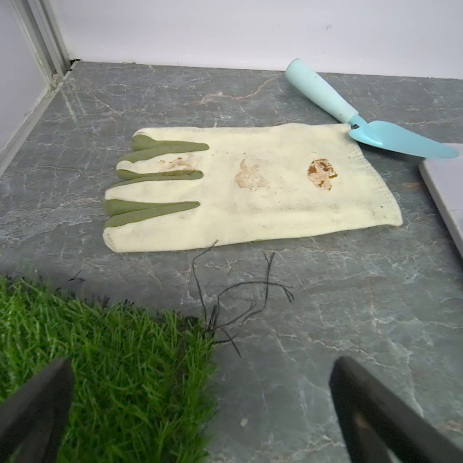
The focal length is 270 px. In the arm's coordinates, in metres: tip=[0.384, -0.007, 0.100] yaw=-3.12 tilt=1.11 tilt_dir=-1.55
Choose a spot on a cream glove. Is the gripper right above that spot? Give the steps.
Cream glove: pixel (245, 183)
Where the gripper would land: (197, 394)
Error right in the picture ≈ 0.046 m
Error up in the picture ≈ 0.161 m
Picture right, in the arm's axes = (cos(yaw), sin(yaw)) = (cos(-3.12), sin(-3.12)) = (-1.000, -0.022)
Picture up, in the arm's axes = (-sin(yaw), cos(yaw)) = (0.022, -1.000)
Move = error right · picture right + error up · picture up = 0.046 · (-1.000, -0.022) + 0.161 · (0.022, -1.000) = (-0.042, -0.162) m
Goal = tip + move = (0.384, -0.007) + (-0.042, -0.162) = (0.342, -0.169) m
Distance to move = √((-0.042)² + (-0.162)²) = 0.167 m
Lined up (within 0.02 m)? 0.167 ≥ 0.02, so no
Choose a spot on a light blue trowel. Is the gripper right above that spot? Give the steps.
Light blue trowel: pixel (388, 134)
Where the gripper would land: (197, 394)
Error right in the picture ≈ 0.208 m
Error up in the picture ≈ 0.228 m
Picture right, in the arm's axes = (cos(yaw), sin(yaw)) = (cos(-3.12), sin(-3.12)) = (-1.000, -0.022)
Picture up, in the arm's axes = (-sin(yaw), cos(yaw)) = (0.022, -1.000)
Move = error right · picture right + error up · picture up = 0.208 · (-1.000, -0.022) + 0.228 · (0.022, -1.000) = (-0.203, -0.233) m
Goal = tip + move = (0.384, -0.007) + (-0.203, -0.233) = (0.181, -0.240) m
Distance to move = √((-0.203)² + (-0.233)²) = 0.309 m
Lined up (within 0.02 m)? 0.309 ≥ 0.02, so no
